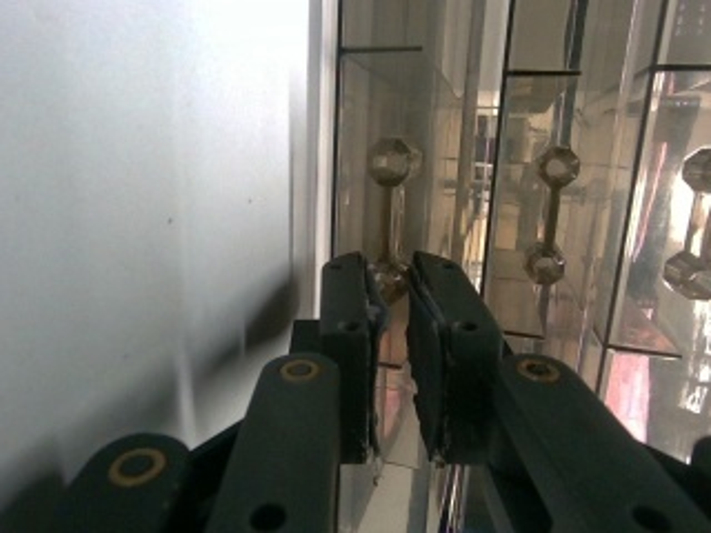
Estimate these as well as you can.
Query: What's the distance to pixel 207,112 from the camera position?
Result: About 6.4 centimeters
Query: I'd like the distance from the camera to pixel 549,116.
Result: About 10.7 centimeters
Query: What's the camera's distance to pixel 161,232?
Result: About 6.7 centimeters
